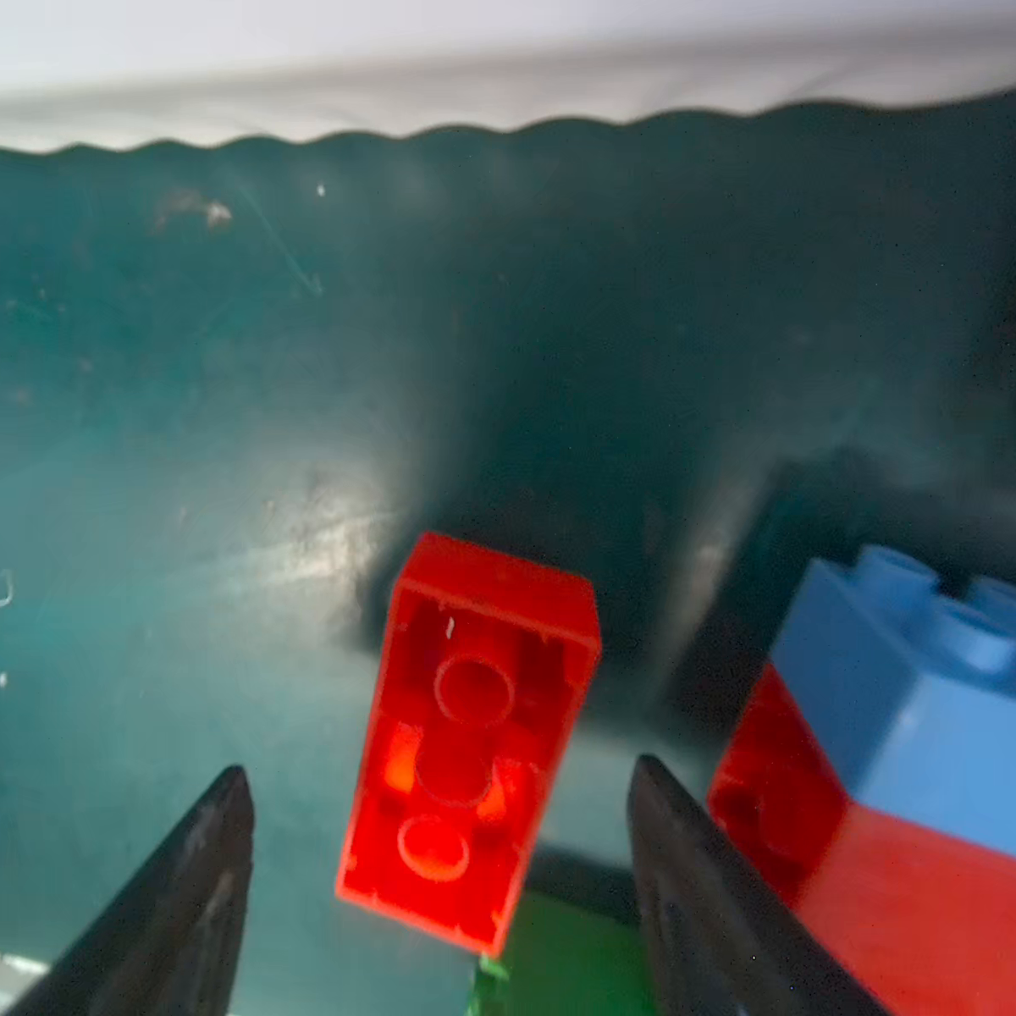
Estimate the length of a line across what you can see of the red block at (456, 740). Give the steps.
Real size ≈ 3.2 cm
Opposite edges: (372, 712), (556, 774)
Apparent size = √((556 − 372)² + (774 − 712)²) = 194 px
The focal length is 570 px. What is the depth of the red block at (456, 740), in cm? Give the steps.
Distance from the camera = focal length × real size ÷ apparent size = 570 × 3.2 ÷ 194 = 9.4 cm
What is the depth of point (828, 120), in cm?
8.2
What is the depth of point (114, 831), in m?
0.152
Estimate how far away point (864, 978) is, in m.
0.078
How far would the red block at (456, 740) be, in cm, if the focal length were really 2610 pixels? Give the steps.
Distance from the camera = focal length × real size ÷ apparent size = 2610 × 3.2 ÷ 194 = 43.1 cm
